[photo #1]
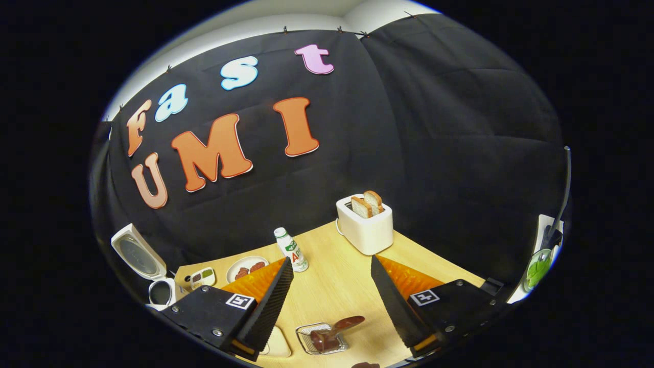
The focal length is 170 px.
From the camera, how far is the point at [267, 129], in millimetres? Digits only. 650
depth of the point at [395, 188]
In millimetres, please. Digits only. 953
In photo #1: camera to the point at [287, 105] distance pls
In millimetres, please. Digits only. 650
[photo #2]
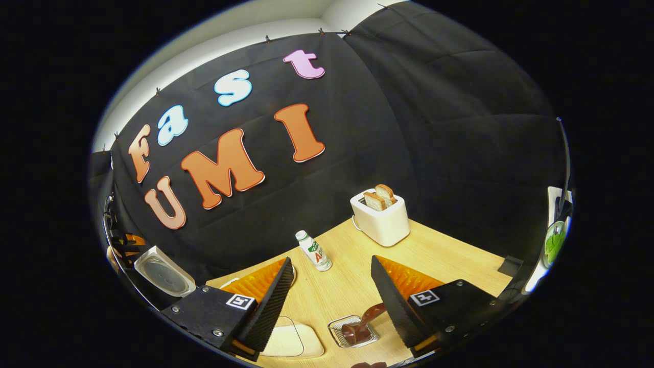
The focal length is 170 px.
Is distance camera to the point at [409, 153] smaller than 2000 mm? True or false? true
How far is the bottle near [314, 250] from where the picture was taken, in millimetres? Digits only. 495
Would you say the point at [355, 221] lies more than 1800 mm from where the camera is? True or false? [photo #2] false
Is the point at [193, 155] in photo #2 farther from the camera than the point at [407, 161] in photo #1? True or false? false
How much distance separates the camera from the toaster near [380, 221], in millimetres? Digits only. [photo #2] 464
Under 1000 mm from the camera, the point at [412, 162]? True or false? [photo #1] true
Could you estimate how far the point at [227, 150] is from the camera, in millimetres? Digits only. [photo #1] 605
